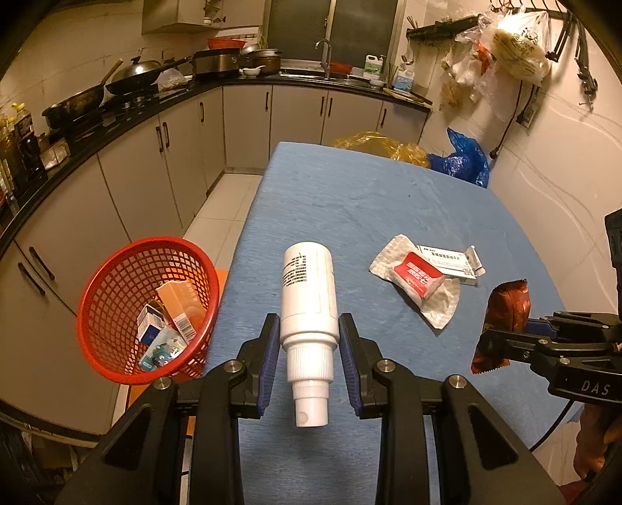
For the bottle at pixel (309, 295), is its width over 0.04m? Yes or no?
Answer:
no
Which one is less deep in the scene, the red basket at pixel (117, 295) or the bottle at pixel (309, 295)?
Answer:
the bottle
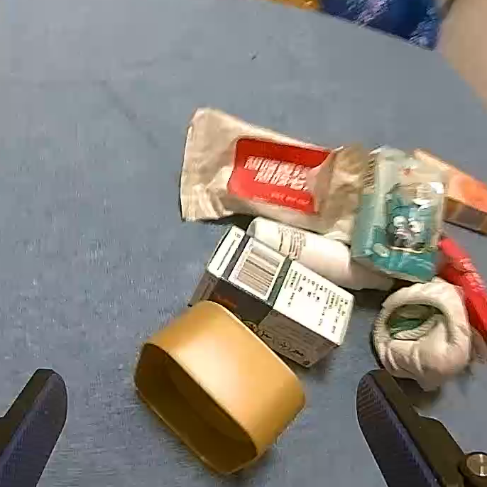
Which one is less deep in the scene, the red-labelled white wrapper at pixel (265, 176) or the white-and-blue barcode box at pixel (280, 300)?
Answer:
the white-and-blue barcode box
